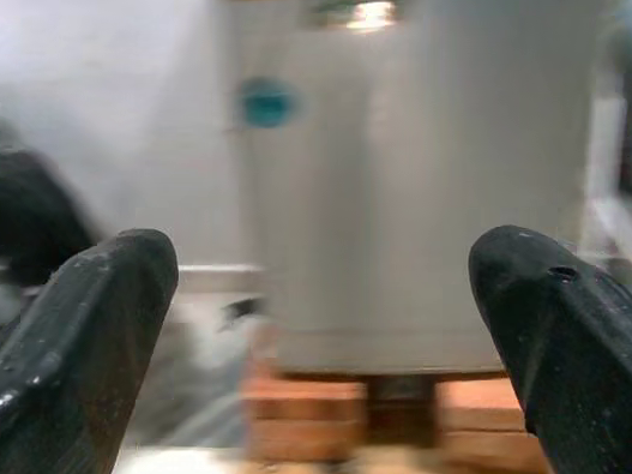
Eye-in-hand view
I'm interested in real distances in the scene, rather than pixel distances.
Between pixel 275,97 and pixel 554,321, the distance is 54.1 centimetres.
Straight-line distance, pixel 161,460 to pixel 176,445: 3.8 centimetres.
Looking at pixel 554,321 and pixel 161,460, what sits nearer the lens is pixel 554,321.
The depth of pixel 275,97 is 57.7 centimetres.
